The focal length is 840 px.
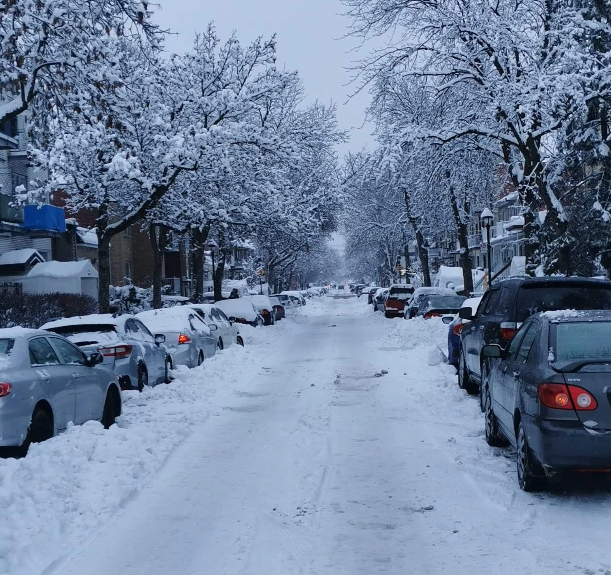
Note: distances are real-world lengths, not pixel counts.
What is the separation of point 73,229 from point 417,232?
19.7 m

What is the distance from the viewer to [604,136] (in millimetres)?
24410

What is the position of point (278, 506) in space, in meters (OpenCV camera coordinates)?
(-0.24, 1.92, 7.44)

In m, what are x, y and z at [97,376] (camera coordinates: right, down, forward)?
(-2.85, 1.21, 11.61)

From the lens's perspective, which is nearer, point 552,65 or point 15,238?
point 552,65

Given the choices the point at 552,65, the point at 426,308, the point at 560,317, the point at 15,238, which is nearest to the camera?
the point at 560,317

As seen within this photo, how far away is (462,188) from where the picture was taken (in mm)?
33882

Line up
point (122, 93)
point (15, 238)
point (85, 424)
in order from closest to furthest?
1. point (85, 424)
2. point (122, 93)
3. point (15, 238)

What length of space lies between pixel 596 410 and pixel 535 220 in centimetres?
1856

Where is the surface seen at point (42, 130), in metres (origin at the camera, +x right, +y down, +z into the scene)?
(-4.04, -2.42, 13.01)

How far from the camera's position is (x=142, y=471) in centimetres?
888

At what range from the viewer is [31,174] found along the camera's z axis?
42.9m

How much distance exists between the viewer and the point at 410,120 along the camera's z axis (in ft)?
80.9

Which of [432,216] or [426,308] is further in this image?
[432,216]

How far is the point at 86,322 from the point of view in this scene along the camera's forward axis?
14.9m

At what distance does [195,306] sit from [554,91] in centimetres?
1102

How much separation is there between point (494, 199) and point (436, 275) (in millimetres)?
22316

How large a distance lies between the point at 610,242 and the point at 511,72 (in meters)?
5.89

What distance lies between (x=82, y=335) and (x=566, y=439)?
31.5 ft

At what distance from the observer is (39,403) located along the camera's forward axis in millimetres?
9518

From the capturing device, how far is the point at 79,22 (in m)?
10.5

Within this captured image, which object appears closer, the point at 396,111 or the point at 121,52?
the point at 121,52

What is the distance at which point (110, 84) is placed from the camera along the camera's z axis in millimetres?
11367
